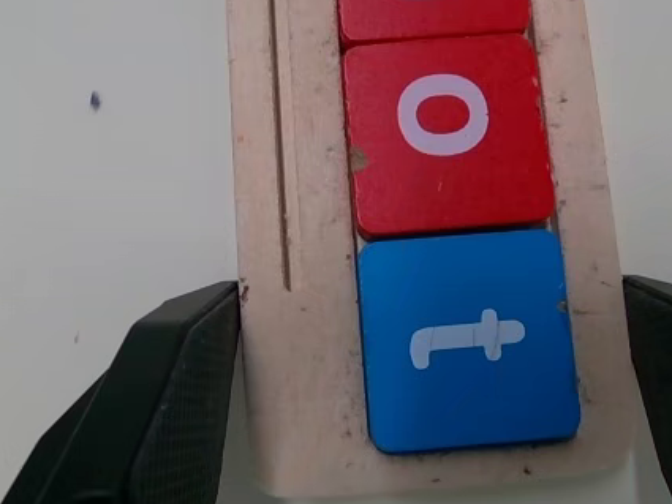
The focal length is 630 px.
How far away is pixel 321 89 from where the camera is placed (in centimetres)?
10.3

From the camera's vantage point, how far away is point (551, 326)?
0.304 feet

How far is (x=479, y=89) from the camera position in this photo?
9.9 centimetres

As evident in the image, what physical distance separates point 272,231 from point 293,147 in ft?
0.047

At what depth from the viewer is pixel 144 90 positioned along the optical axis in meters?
0.119

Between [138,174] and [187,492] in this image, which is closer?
[187,492]

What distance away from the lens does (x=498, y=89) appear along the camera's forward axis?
98 mm

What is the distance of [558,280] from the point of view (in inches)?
3.68

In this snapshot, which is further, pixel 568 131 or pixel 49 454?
pixel 568 131

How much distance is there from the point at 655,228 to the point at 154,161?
0.093 m

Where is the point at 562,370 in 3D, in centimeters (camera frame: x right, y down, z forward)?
(3.4, 1.8, 9.1)

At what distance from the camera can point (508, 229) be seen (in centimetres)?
9.6

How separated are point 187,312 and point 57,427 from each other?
2.4 centimetres

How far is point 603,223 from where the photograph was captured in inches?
3.85

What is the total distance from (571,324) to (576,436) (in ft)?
0.056

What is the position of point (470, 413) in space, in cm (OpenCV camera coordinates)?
(2.0, 2.4, 9.2)

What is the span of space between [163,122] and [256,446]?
62 mm

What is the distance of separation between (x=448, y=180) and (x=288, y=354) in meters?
0.037

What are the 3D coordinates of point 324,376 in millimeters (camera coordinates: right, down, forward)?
(-2, 19, 96)

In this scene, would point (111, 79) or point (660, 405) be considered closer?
point (660, 405)

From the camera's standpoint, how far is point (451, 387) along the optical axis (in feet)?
0.305
